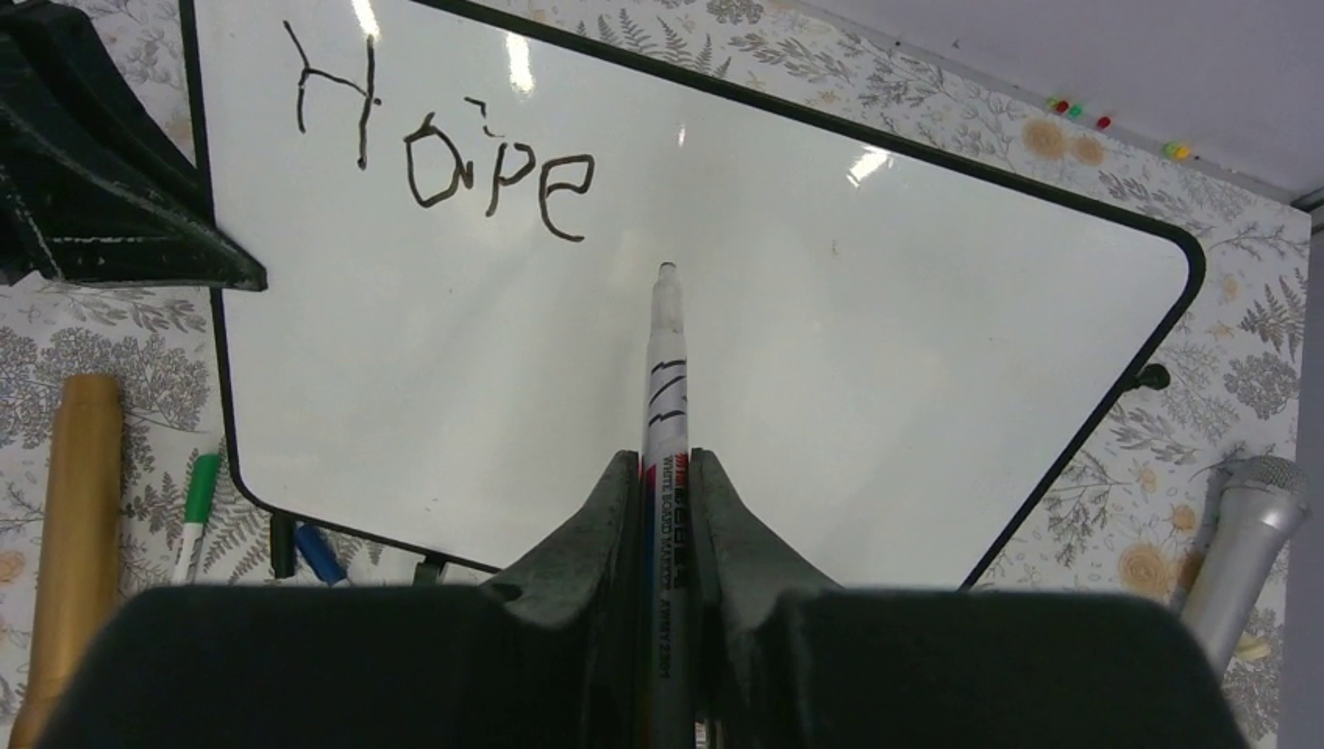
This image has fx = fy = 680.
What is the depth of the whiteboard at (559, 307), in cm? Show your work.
Real size ≈ 41.3 cm
Opposite edges: (215, 214), (1074, 448)
Apparent size = sqrt((1074 - 215)^2 + (448 - 214)^2) = 890 px
Depth = focal length * real size / apparent size = 680 * 41.3 / 890 = 31.6 cm
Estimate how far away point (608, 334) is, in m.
0.307
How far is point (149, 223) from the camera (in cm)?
28.6
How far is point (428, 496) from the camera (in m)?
0.372
